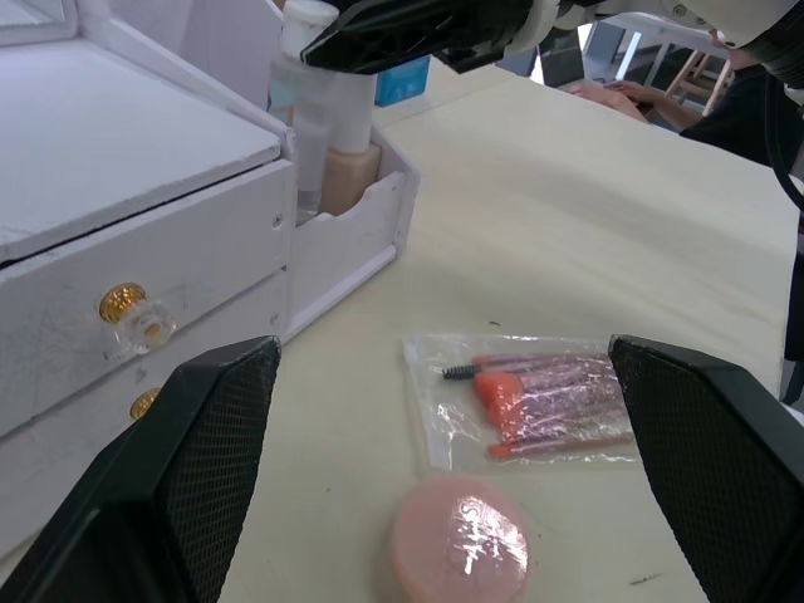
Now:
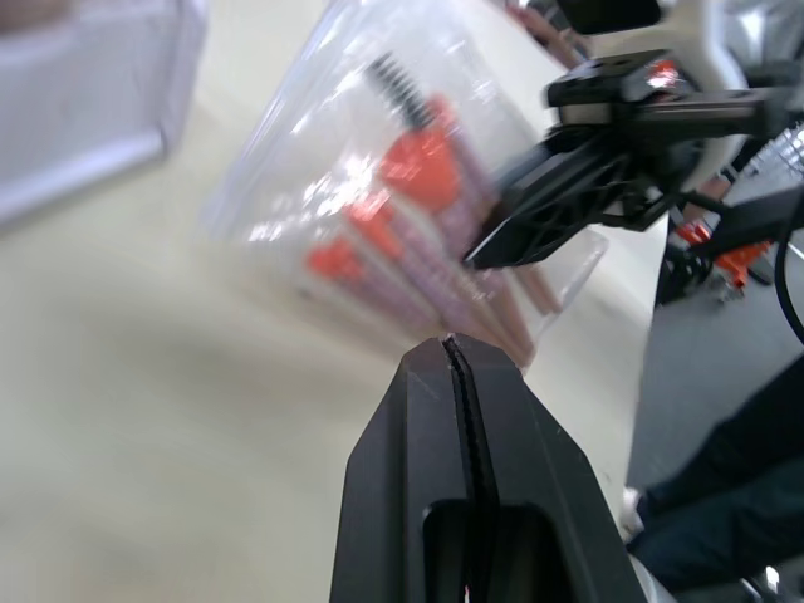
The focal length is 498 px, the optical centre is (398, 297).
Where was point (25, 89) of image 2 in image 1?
[348, 235]
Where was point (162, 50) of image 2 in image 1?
[397, 200]
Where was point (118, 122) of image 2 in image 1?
[378, 243]
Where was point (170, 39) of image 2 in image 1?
[400, 193]
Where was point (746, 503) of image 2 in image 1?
out of view
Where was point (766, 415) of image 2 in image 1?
out of view
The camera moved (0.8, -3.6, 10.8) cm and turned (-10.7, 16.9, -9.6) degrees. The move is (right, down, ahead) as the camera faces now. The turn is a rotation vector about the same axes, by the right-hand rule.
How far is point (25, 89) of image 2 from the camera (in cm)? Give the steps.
In image 1: (348, 235)
Lens distortion: small
With the camera's turn undone = (348, 235) rotated by (10.7, -16.9, 9.6) degrees = (206, 106)
Parallax in x = 206 - 25 = 181 px
Pixels from centre = 206 - 398 = -192 px
Depth = (focal length * move right - pixels from centre * move ahead) / parallax = (498 * 0.8 - (-192) * 10.8) / 181 = (398.4 - (-2073.6)) / 181 = 2472 / 181 = 13.7 cm
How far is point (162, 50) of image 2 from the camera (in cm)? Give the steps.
In image 1: (397, 200)
Lens distortion: small
With the camera's turn undone = (397, 200) rotated by (10.7, -16.9, 9.6) degrees = (268, 80)
Parallax in x = 268 - 162 = 106 px
Pixels from centre = 268 - 398 = -130 px
Depth = (focal length * move right - pixels from centre * move ahead) / parallax = (498 * 0.8 - (-130) * 10.8) / 106 = (398.4 - (-1404)) / 106 = 1802.4 / 106 = 17.0 cm
